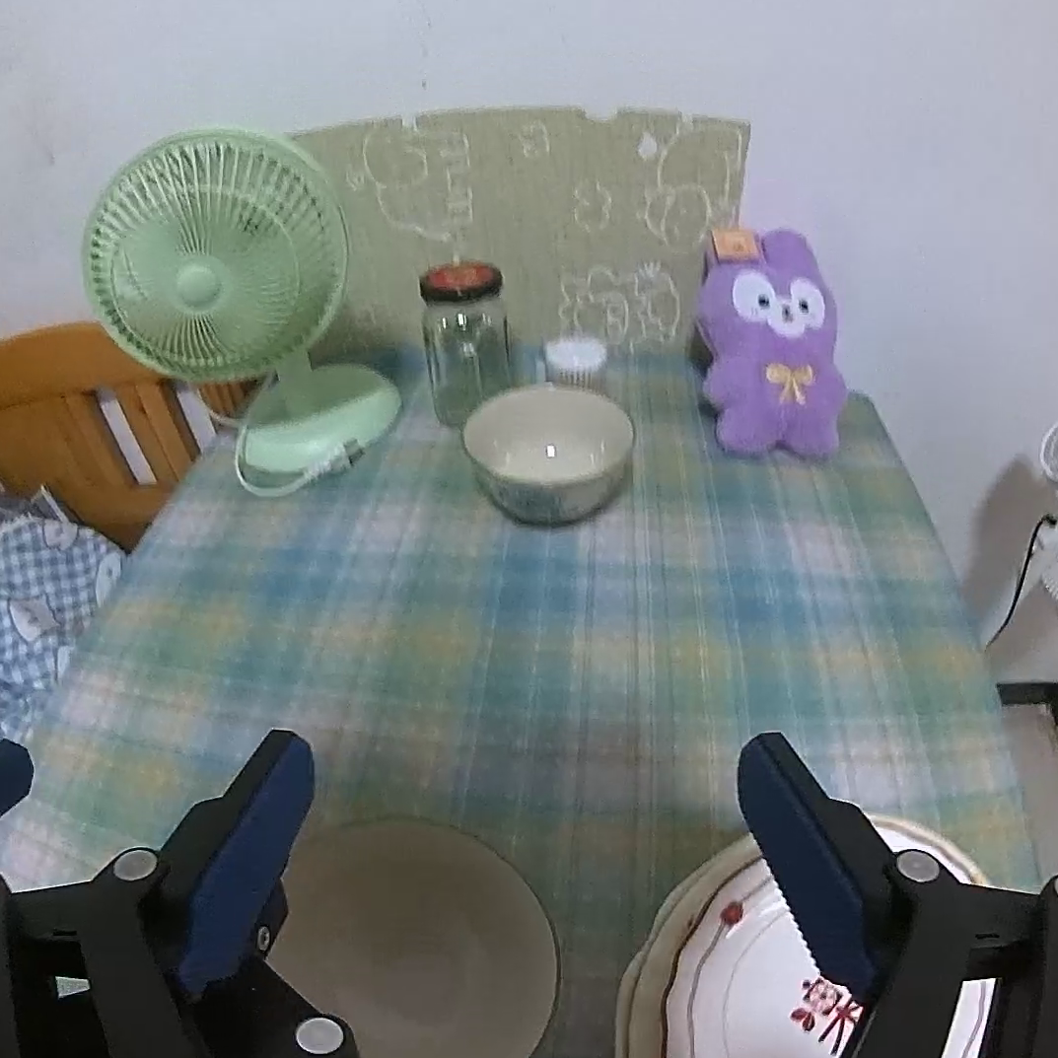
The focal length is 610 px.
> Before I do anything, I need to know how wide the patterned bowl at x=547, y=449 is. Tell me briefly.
About 12.0 cm, judging by the image.
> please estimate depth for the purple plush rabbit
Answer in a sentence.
It's 46.5 cm away.
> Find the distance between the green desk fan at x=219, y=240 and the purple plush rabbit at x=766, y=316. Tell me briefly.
Estimated: 43.8 cm.
